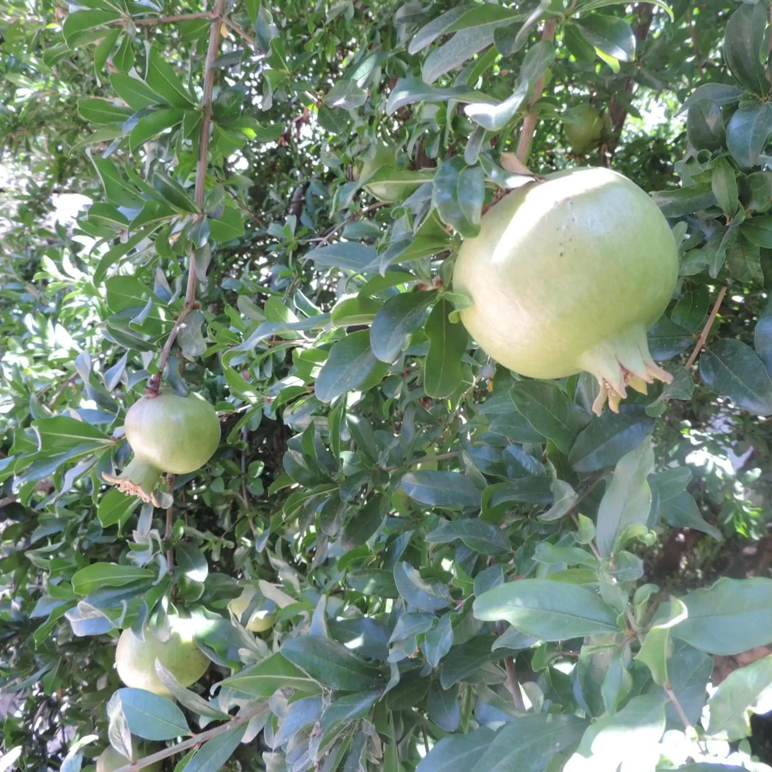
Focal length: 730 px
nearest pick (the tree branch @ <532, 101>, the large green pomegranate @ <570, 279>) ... the large green pomegranate
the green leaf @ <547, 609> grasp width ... 2.2 cm
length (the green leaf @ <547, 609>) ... 5.2 cm
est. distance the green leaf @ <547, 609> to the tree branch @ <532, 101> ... 21.9 cm
